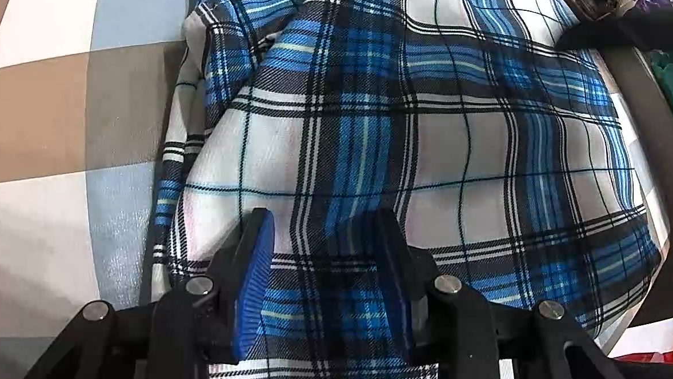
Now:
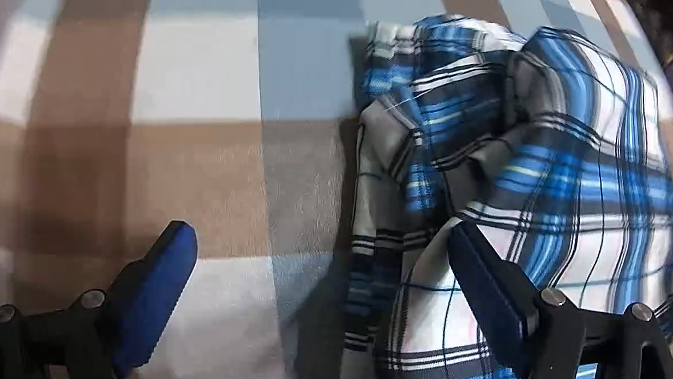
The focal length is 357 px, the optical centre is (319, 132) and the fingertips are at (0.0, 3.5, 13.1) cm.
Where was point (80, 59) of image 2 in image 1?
out of view
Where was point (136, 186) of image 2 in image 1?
out of view
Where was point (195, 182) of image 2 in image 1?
[25, 112]
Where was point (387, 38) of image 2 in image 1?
out of view
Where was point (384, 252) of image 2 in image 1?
[192, 158]
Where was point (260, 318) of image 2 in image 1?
[71, 239]
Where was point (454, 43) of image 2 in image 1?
out of view
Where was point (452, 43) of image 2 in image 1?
out of view
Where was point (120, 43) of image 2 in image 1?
out of view
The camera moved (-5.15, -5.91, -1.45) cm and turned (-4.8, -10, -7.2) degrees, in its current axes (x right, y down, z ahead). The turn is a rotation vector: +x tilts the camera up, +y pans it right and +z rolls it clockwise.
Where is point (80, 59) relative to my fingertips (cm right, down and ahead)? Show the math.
In image 1: out of view, so can't triangulate
Estimated depth ≈ 16.8 cm
Right of the camera ≈ -13.8 cm
Down from the camera ≈ -4.2 cm
Offset = (right, down, depth) − fingertips = (-13.8, -4.2, 16.8) − (0.0, 3.5, 13.1) = (-13.8, -7.7, 3.7) cm
Would closing now pinch that exact spot? no
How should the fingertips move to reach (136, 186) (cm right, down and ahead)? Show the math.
In image 1: out of view, so can't triangulate
Estimated depth ≈ 15.1 cm
Right of the camera ≈ -8.6 cm
Down from the camera ≈ 2.5 cm
Offset = (right, down, depth) − fingertips = (-8.6, 2.5, 15.1) − (0.0, 3.5, 13.1) = (-8.6, -1.0, 2.0) cm
Would closing now pinch that exact spot? no
